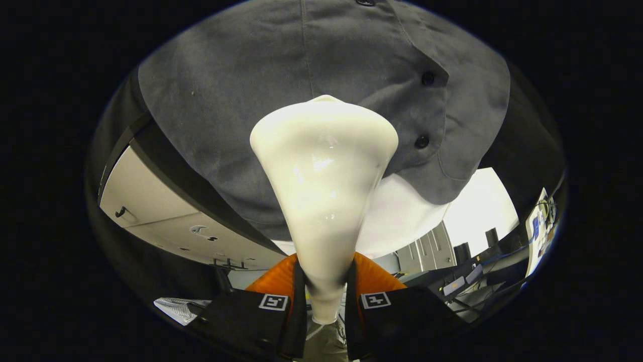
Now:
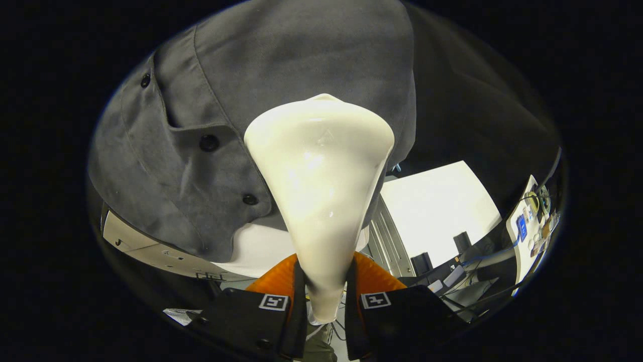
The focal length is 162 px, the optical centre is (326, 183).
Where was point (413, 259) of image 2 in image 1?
[456, 248]
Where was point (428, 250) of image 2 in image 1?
[467, 241]
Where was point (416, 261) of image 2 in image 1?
[458, 250]
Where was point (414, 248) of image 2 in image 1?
[456, 238]
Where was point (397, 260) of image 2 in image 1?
[434, 251]
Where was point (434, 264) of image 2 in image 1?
[471, 255]
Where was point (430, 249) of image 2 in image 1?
[468, 240]
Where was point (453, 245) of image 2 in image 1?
[485, 239]
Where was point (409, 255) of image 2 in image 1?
[451, 244]
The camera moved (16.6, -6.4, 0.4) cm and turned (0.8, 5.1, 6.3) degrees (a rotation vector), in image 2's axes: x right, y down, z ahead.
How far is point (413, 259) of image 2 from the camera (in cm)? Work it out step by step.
In image 1: (456, 248)
Lens distortion: too large to triangulate
Depth by eye: about 41.2 cm
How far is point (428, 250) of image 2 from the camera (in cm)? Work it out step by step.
In image 1: (467, 241)
Lens distortion: too large to triangulate
Depth by eye: about 42.0 cm
